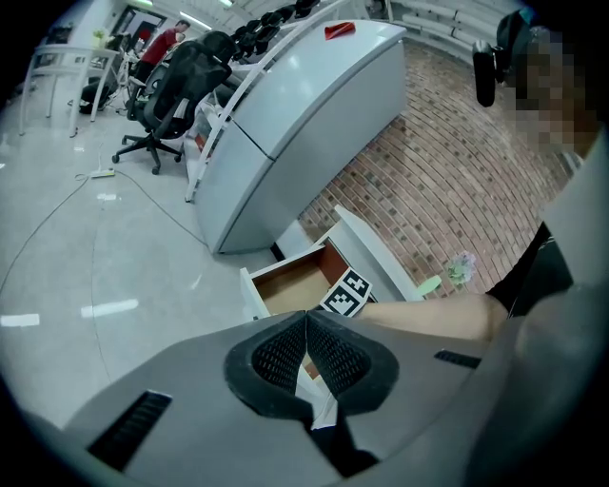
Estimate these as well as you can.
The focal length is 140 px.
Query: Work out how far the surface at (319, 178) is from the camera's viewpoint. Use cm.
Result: 86.8
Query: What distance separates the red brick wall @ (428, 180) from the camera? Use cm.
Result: 70.7
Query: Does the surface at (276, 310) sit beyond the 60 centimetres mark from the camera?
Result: No.
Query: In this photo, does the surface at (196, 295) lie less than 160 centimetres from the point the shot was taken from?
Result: Yes.
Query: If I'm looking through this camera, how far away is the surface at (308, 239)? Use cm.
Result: 115.2
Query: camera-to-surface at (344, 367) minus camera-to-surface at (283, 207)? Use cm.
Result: -84.2
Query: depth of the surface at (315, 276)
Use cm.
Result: 54.5
